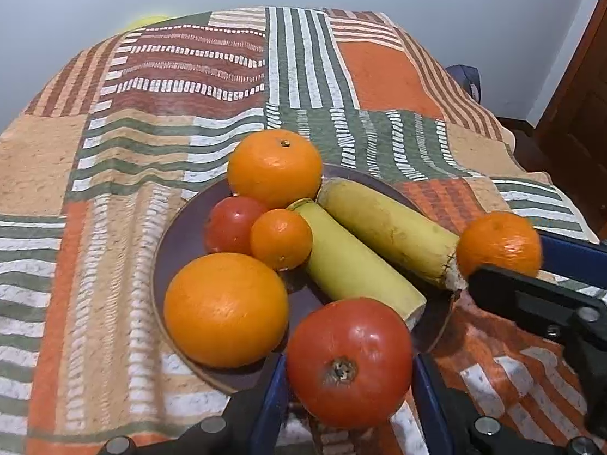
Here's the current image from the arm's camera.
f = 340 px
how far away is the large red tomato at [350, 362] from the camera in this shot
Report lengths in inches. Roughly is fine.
4
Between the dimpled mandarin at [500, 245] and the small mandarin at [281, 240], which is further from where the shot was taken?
small mandarin
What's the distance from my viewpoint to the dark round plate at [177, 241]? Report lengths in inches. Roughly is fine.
8
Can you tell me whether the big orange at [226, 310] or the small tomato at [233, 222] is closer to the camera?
big orange
